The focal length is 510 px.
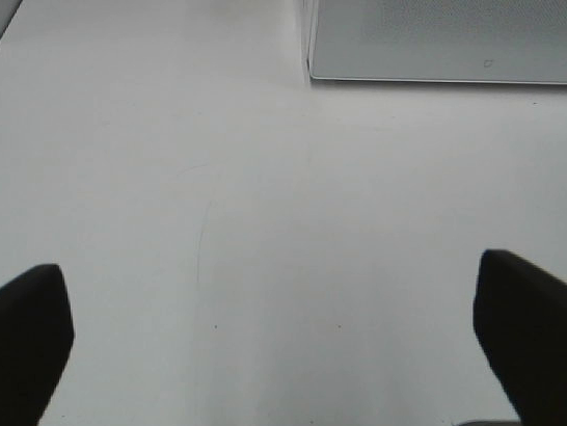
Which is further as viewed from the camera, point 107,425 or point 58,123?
point 58,123

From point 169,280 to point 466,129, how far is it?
12.28 inches

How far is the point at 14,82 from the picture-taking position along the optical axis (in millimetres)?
521

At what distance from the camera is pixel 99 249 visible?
1.337ft

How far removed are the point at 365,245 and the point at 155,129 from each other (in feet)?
0.748

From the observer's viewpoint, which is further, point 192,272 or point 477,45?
point 477,45

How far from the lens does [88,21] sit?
1.923 ft

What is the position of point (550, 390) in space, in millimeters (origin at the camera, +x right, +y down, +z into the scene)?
(49, 32, 98)

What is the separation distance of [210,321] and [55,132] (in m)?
0.248

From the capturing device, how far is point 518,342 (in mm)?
107

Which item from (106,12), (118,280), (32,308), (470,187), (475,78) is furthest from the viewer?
(106,12)

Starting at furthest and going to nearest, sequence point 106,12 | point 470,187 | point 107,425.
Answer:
point 106,12 → point 470,187 → point 107,425

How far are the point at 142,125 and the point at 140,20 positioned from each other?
177 mm

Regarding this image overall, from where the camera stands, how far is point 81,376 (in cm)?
35.0

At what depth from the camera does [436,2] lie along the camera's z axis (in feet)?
1.472

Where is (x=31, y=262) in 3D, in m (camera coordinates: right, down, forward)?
(-0.194, 0.038, 0.399)

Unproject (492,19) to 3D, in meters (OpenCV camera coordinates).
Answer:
(0.191, -0.177, 0.463)

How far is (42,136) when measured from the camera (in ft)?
1.565

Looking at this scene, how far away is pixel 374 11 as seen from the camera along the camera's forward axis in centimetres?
45.1

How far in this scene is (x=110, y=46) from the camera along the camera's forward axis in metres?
0.561

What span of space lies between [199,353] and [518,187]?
30.5 centimetres

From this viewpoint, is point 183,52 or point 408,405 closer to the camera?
point 408,405

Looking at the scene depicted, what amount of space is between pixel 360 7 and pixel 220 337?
304 millimetres
